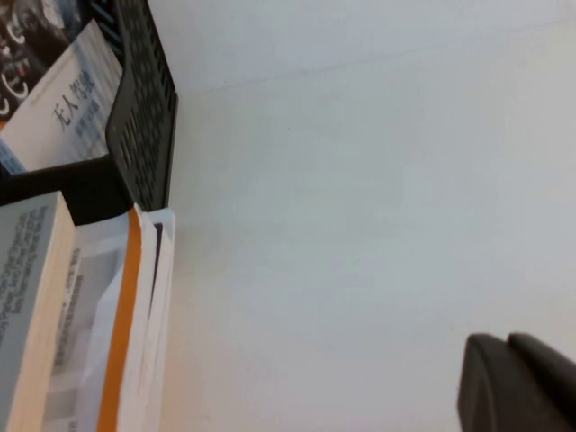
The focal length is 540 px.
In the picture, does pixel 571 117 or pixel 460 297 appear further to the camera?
pixel 571 117

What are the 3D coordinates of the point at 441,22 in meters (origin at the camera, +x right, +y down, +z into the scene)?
(0.165, -0.206, 0.561)

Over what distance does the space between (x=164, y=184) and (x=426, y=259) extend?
0.217m

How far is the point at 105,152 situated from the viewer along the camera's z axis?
43.4 cm

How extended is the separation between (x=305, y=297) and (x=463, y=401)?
0.224 metres

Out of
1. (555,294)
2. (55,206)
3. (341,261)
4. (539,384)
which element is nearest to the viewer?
(539,384)

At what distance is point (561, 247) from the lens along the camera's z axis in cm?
33.8

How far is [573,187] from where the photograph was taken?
0.376 metres

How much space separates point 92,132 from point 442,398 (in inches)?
12.38

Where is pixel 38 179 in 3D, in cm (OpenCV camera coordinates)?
(-14.3, -2.6, 32.3)

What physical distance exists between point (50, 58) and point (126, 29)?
0.193 ft

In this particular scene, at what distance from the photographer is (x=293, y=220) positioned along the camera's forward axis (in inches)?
15.61

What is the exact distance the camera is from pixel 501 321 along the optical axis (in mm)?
304

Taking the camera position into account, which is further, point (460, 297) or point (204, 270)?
point (204, 270)

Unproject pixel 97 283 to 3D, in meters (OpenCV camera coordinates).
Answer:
(-0.088, 0.029, 0.263)

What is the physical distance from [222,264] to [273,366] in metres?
0.094

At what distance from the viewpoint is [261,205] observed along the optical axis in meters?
0.416

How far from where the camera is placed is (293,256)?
1.209 ft

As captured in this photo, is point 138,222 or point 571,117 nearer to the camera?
point 138,222

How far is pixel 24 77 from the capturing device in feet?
1.186

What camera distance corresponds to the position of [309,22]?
0.549m

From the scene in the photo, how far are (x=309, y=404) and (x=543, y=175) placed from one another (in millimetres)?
240

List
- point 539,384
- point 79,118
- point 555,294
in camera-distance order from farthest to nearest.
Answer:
point 79,118, point 555,294, point 539,384
